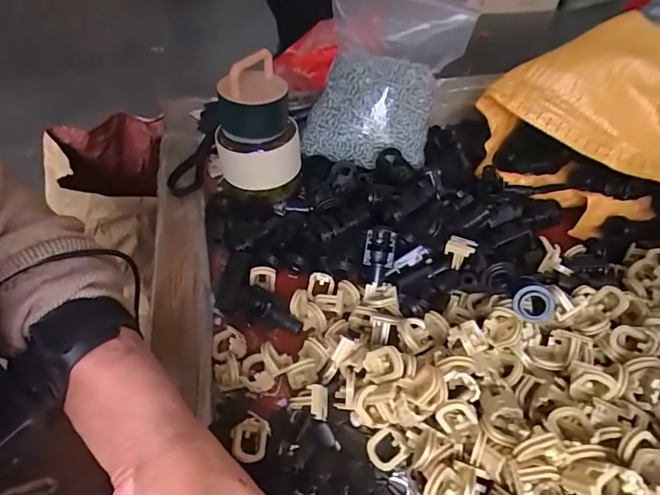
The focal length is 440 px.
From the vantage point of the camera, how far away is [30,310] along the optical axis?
0.241 meters

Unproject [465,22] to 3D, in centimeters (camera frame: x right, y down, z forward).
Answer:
(14.6, -24.2, 47.4)

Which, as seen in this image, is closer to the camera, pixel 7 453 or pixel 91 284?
pixel 7 453

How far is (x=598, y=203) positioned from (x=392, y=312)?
22.9cm

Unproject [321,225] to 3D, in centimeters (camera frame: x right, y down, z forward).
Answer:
(-0.7, -1.8, 35.4)

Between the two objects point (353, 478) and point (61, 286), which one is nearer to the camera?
point (61, 286)

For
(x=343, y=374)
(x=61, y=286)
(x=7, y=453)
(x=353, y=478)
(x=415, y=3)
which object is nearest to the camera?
(x=7, y=453)

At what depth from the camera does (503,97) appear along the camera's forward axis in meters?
0.419

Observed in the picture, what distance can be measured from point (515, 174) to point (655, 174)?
125 mm

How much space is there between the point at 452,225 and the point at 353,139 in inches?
5.74

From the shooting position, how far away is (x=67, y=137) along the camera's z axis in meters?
0.764

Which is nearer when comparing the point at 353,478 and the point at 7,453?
the point at 7,453

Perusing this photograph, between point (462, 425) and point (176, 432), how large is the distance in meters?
0.171

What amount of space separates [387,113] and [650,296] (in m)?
0.275

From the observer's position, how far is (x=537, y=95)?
0.413 m

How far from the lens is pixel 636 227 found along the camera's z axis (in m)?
0.414

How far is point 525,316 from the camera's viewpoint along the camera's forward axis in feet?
1.026

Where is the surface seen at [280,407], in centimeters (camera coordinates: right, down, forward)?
(-3.5, 11.5, 31.6)

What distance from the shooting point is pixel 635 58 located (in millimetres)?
416

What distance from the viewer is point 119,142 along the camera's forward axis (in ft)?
2.812

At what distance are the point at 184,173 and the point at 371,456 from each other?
0.329 meters

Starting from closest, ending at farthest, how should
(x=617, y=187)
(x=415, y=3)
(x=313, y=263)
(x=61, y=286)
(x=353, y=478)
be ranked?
(x=61, y=286), (x=353, y=478), (x=313, y=263), (x=617, y=187), (x=415, y=3)

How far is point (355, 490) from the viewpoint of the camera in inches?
10.67
